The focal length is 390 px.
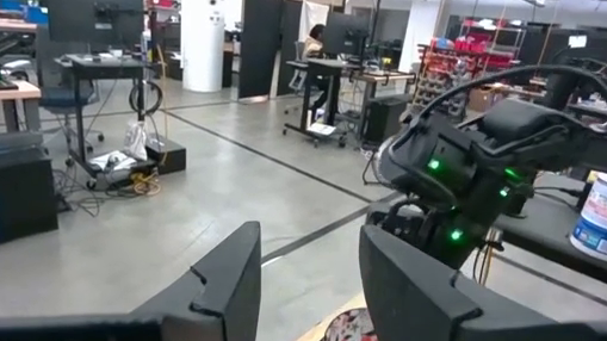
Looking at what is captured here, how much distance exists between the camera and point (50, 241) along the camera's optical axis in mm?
2650

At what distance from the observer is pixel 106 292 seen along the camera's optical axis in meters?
2.26

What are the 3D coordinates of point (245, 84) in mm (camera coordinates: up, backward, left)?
(1213, -5394, 831)

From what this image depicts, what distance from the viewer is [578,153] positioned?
0.36 m

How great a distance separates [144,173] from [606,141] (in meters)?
3.64

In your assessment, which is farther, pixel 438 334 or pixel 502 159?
pixel 502 159

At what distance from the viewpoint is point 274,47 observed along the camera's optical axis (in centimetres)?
545.8

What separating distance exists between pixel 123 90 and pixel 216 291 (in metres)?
5.90

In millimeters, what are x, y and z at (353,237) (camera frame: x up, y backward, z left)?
(-524, -3028, -382)

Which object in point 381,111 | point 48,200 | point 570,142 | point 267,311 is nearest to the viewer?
point 570,142

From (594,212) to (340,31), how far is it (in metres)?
4.34

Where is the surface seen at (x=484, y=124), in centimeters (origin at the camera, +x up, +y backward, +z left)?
(4.7, -40.7, -18.5)

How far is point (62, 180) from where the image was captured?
3293 mm

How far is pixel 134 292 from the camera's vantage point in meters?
2.29

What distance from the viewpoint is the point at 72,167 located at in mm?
3431

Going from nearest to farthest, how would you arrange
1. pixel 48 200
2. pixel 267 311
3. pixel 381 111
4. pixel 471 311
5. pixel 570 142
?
pixel 471 311, pixel 570 142, pixel 267 311, pixel 48 200, pixel 381 111

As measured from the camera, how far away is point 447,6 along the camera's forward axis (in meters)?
5.45

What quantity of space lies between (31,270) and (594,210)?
112.22 inches

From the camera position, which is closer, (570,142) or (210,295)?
(210,295)

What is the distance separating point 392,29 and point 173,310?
6.25m

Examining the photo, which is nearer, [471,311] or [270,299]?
[471,311]

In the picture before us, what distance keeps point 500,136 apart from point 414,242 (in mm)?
132

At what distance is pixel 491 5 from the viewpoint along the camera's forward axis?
5.30 metres
